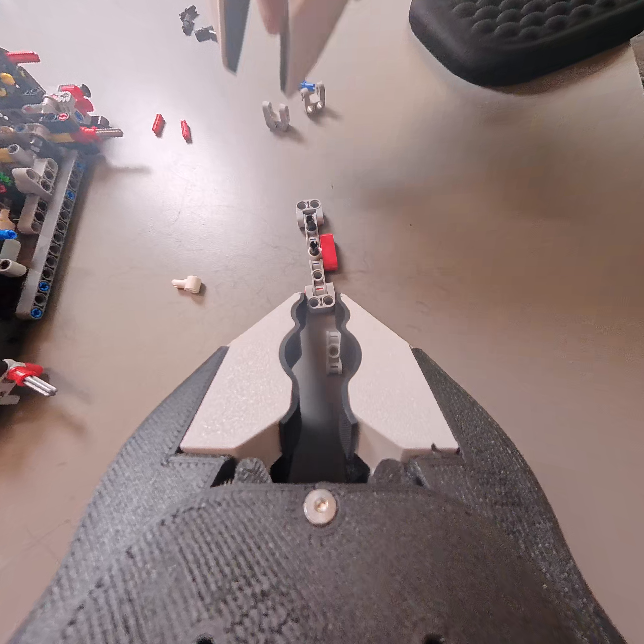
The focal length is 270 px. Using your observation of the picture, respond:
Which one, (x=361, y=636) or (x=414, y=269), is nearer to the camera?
(x=361, y=636)

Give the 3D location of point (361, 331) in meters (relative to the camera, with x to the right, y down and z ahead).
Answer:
(0.015, 0.004, 0.104)

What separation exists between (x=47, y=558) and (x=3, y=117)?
262mm

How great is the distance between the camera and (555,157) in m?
0.180

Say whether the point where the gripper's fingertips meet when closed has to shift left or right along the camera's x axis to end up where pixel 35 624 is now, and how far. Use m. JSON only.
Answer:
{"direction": "left", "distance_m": 0.043}

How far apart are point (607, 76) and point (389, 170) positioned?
7.25 inches

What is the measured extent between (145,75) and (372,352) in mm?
288

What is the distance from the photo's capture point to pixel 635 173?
6.87 inches

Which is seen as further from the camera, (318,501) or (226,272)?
(226,272)

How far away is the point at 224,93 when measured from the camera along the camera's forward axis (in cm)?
20.7

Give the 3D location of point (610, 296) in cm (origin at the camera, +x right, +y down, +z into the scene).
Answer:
(16.2, -1.4, 15.2)

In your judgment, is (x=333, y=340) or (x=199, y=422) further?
(x=333, y=340)

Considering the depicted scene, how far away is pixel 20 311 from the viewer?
14.7cm

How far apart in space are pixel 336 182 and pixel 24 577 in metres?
0.260

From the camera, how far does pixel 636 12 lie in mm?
193

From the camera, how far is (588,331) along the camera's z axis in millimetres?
147

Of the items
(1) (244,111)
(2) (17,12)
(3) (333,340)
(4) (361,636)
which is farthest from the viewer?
(2) (17,12)

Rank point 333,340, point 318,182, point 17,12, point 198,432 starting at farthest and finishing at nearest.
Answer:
point 17,12
point 318,182
point 333,340
point 198,432

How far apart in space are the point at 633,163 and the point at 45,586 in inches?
15.70

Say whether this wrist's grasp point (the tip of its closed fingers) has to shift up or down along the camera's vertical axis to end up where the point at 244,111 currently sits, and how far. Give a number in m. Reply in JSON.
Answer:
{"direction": "up", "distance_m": 0.142}

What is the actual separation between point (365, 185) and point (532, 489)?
17.6 cm

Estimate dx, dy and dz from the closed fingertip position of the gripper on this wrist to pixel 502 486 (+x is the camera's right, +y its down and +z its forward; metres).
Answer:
(0.038, 0.049, -0.096)

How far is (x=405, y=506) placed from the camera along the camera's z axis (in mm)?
50

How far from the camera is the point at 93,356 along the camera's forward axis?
15.1 centimetres

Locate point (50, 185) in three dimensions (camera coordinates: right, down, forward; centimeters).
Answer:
(-17.0, -8.6, 17.0)

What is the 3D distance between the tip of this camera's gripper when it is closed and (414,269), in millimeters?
58

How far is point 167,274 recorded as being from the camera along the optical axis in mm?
164
